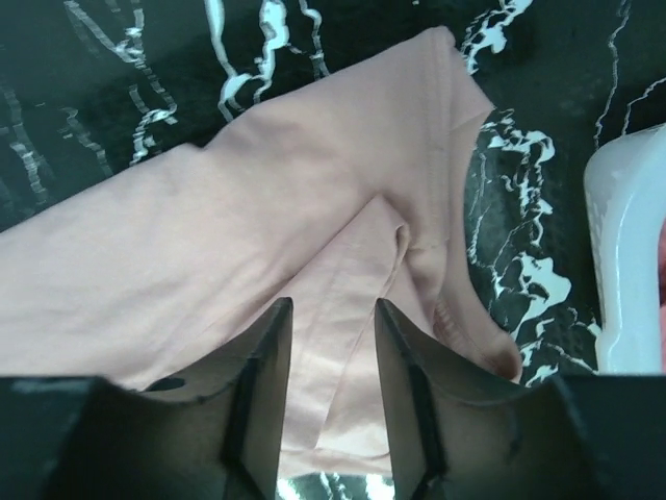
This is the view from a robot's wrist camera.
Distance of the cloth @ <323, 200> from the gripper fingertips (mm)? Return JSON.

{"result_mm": 76}

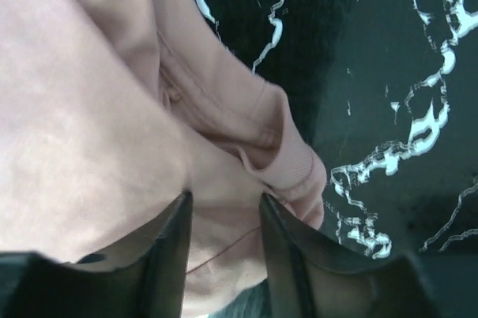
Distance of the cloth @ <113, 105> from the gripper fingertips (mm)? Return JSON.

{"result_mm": 67}

